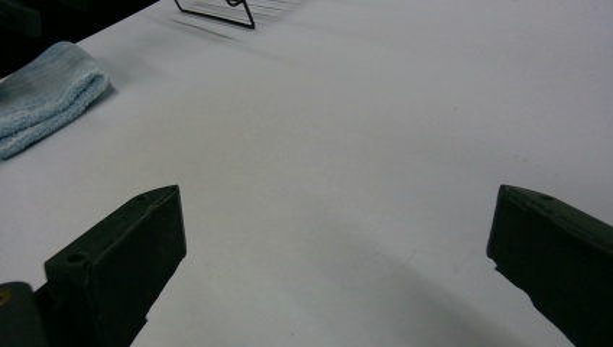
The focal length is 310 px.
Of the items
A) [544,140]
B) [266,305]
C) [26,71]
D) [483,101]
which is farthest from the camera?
[26,71]

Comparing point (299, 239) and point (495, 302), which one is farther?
point (299, 239)

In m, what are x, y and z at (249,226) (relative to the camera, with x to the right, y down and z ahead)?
(-0.032, 0.030, 0.182)

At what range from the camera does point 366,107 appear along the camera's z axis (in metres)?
0.23

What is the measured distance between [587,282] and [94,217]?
25.7 cm

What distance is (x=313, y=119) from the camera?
0.761 feet

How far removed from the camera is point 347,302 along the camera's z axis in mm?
141

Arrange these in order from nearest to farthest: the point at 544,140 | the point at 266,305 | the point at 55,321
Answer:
the point at 55,321
the point at 266,305
the point at 544,140

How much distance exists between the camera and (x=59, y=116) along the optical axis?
12.51 inches

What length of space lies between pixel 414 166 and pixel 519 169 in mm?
53

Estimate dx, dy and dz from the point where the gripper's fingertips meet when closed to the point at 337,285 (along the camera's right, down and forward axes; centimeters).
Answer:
(0.6, 4.4, 3.4)

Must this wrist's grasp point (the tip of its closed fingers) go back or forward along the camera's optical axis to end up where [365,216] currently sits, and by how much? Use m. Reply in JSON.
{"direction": "forward", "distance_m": 0.056}

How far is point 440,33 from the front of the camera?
26.7cm

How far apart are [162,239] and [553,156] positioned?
0.19m

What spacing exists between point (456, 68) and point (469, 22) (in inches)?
2.75

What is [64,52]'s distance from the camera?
0.38m

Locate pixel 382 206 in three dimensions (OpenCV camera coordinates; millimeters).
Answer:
(42, 17, 170)

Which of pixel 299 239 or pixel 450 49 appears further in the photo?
pixel 450 49

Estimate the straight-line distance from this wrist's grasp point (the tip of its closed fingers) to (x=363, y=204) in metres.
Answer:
0.07

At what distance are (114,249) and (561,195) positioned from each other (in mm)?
183

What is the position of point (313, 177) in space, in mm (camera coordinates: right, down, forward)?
(5, 2, 195)

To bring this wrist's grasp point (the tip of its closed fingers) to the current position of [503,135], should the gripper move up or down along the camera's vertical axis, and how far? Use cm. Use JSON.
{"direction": "up", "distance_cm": 3.1}

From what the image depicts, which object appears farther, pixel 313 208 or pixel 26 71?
pixel 26 71

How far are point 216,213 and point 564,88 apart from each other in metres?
0.23

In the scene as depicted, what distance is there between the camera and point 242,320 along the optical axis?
0.482ft

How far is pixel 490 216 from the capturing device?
0.495 ft

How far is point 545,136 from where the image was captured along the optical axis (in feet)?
0.57
